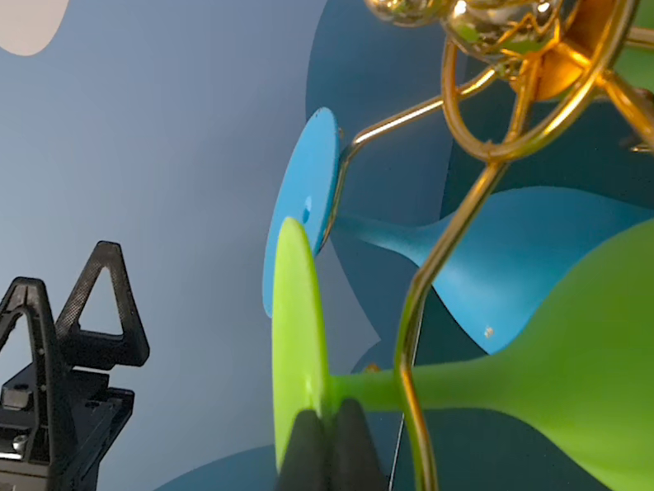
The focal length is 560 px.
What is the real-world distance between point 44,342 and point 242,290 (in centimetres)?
44.6

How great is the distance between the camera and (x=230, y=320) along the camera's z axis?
0.73m

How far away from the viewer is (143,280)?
0.69 metres

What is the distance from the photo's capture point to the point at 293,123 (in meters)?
0.72

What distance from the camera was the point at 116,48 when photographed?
0.64 meters

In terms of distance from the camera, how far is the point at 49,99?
624 millimetres

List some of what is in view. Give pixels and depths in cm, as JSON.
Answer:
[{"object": "green foot disc", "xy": [296, 339], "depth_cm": 10.9}]

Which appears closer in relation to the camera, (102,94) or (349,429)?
(349,429)

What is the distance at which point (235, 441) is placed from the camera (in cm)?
74.5

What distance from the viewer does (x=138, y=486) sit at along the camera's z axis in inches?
28.08

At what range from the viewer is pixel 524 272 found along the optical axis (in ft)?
0.74

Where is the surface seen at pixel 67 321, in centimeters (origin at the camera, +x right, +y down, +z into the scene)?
(-16.5, 4.1, 36.7)

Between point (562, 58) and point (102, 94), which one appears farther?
point (102, 94)

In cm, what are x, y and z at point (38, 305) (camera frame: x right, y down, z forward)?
(-14.0, 2.5, 28.0)

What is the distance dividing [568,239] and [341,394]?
0.508 ft

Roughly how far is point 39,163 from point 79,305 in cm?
33.7

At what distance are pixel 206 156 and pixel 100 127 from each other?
13.0cm

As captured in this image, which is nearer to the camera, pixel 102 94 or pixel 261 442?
pixel 102 94
